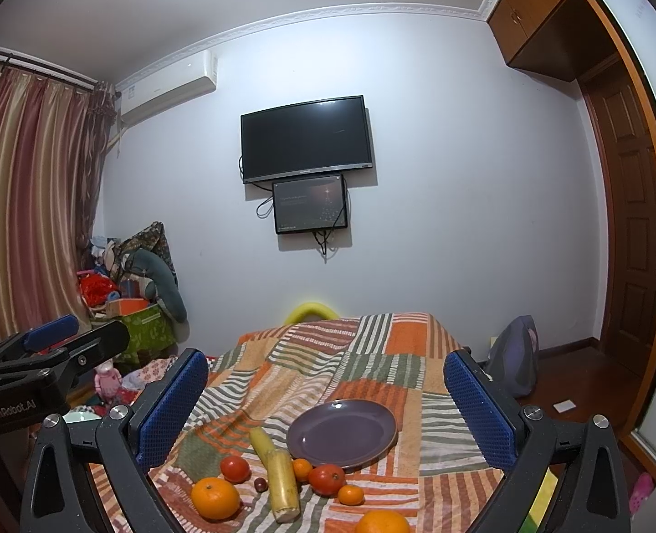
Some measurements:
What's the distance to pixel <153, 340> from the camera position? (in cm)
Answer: Approximately 145.4 cm.
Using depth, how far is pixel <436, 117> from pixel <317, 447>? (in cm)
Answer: Approximately 166.0 cm.
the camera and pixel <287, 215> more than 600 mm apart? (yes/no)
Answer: Yes.
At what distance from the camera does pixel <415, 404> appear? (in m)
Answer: Approximately 0.493 m.
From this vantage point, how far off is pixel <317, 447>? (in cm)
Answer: Approximately 40.4 cm.
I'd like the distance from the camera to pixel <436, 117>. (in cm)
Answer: Approximately 138.5 cm.
